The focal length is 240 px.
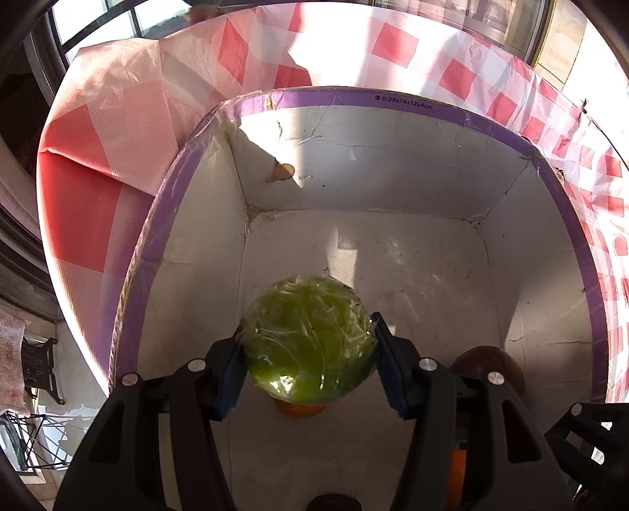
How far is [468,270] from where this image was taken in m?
0.198

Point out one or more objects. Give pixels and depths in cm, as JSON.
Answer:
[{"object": "green wrapped fruit", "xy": [309, 337], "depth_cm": 8.1}, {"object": "purple-rimmed box", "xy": [393, 100], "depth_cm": 12.6}]

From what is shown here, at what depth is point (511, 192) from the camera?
0.157 m

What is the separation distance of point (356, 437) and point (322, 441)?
0.025 meters

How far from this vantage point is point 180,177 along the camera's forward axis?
0.097 m

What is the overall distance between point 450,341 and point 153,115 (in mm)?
250

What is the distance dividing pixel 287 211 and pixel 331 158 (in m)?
0.068

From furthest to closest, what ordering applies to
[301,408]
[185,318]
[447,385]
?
[301,408] → [185,318] → [447,385]

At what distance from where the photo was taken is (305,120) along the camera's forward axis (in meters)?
0.140

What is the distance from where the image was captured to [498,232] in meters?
0.185

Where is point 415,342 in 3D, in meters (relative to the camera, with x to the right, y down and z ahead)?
(0.082, 0.066, 0.174)

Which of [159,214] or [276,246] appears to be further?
[276,246]

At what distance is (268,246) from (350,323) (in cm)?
13.6

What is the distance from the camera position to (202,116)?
0.426ft

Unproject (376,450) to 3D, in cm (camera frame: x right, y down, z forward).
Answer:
(4.8, 14.6, 13.8)

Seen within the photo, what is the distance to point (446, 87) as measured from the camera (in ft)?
0.839

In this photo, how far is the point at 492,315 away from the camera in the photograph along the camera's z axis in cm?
17.9

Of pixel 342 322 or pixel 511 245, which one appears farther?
pixel 511 245
